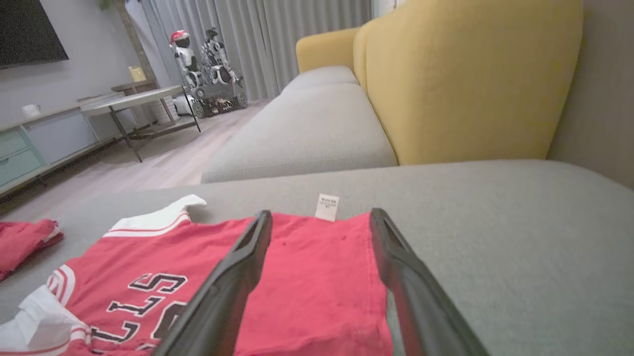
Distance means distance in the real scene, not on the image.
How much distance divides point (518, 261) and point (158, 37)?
4632 millimetres

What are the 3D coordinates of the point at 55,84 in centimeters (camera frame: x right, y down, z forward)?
(-242.1, -105.3, 211.3)

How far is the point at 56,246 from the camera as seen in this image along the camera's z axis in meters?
0.392

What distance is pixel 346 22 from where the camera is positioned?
10.343 feet

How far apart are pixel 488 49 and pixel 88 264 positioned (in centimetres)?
72.5

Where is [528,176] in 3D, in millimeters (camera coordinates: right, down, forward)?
(330, -35, 370)

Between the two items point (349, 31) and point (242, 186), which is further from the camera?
point (349, 31)

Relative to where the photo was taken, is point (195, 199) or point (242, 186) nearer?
point (195, 199)

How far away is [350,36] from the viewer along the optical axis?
2.431 metres

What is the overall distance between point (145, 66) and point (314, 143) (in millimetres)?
3389

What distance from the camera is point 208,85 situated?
314.6 centimetres

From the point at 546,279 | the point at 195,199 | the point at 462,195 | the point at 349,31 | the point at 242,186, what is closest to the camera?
the point at 546,279

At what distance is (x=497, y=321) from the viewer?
0.194 meters

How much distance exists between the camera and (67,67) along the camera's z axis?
2.230 m

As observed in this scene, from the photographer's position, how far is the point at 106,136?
2.269 m

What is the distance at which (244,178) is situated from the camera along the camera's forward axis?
2.178ft

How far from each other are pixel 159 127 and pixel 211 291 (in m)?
3.593

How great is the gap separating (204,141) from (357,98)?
5.367 feet

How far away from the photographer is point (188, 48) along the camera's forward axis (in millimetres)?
3226

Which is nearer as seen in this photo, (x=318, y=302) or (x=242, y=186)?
(x=318, y=302)

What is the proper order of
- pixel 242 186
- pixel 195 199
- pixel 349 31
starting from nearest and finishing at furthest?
1. pixel 195 199
2. pixel 242 186
3. pixel 349 31

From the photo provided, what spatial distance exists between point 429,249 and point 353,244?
0.082 meters

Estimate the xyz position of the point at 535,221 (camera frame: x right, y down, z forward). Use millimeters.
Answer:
(256, 27, 278)
